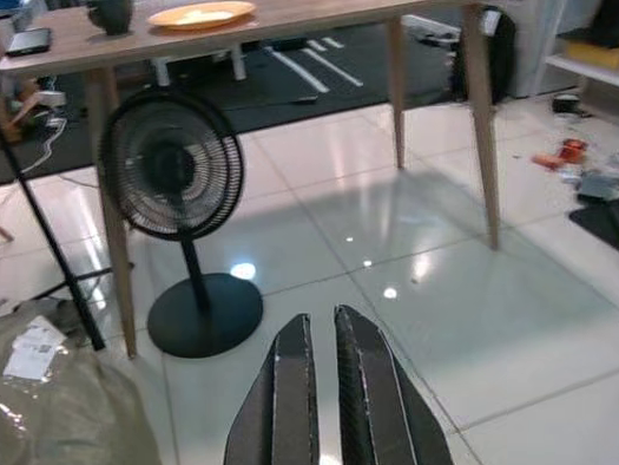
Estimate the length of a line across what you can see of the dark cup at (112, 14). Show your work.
Real size ~ 7.6 cm
Opposite edges: (89, 14), (132, 14)
Size in pixels = 132 - 89 = 43 px
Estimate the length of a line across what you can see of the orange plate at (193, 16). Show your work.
Real size ~ 19.0 cm
Opposite edges: (150, 22), (253, 9)
Size in pixels = sqrt((253 - 150)**2 + (22 - 9)**2) = 104 px
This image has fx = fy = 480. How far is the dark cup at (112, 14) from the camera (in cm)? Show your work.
Distance = focal length * real size / size in pixels = 480 * 7.6 / 43 = 84.8 cm
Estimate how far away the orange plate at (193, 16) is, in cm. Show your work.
Distance = focal length * real size / size in pixels = 480 * 19.0 / 104 = 87.7 cm
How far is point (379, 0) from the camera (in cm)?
90.6
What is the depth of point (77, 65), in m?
0.80
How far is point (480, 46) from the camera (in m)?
1.04
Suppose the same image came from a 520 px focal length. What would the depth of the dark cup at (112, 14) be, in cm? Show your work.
Distance = focal length * real size / size in pixels = 520 * 7.6 / 43 = 91.9 cm
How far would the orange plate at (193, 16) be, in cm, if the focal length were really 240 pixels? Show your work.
Distance = focal length * real size / size in pixels = 240 * 19.0 / 104 = 43.8 cm
